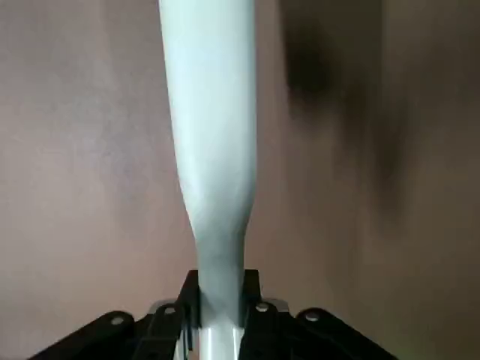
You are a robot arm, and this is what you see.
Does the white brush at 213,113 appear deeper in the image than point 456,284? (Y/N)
N
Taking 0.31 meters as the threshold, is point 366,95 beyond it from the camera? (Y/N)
N
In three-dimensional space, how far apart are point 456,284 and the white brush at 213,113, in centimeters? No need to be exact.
About 34 centimeters
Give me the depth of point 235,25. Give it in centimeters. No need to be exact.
About 10 centimeters
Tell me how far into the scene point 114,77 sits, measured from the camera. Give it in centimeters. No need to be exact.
About 25 centimeters
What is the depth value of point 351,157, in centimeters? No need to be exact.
About 26 centimeters
